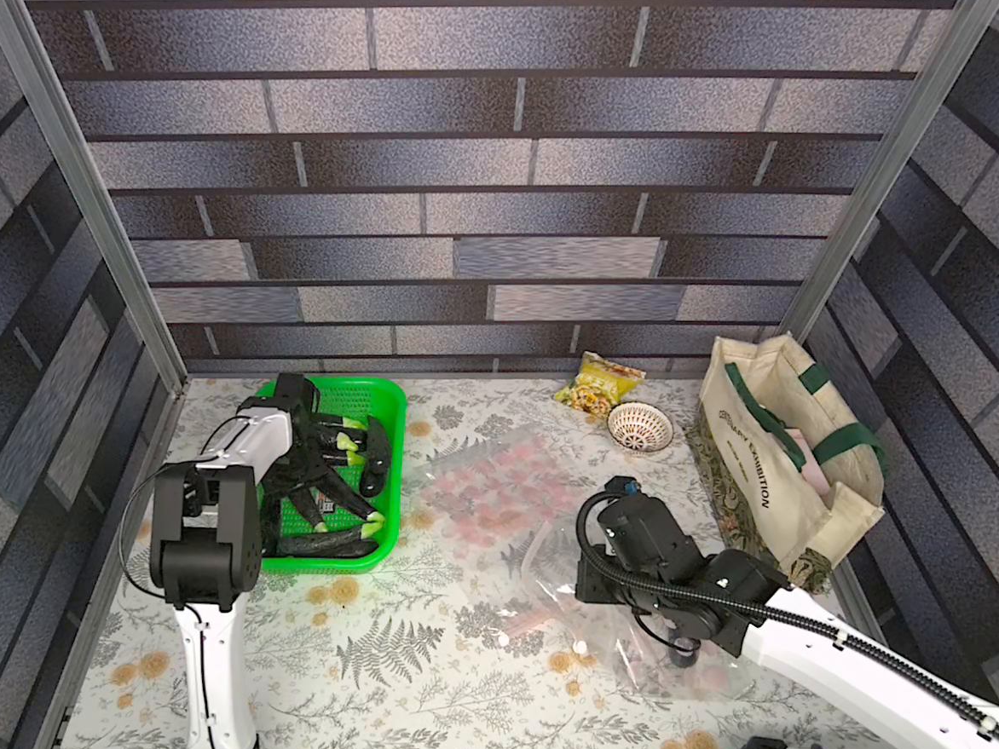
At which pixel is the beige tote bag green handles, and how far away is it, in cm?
(810, 472), 91.1 cm
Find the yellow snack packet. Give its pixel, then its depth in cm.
(599, 384), 116.2 cm
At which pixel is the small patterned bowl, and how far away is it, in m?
(638, 424), 1.133 m
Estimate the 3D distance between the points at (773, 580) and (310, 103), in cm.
83.3
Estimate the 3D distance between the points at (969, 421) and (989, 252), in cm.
20.9
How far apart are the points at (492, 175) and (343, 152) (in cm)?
23.1
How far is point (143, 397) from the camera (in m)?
1.177
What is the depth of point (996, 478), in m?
0.751
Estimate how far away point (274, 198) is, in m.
0.982
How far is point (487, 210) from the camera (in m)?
1.014
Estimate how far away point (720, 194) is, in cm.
98.9
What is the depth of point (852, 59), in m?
0.833
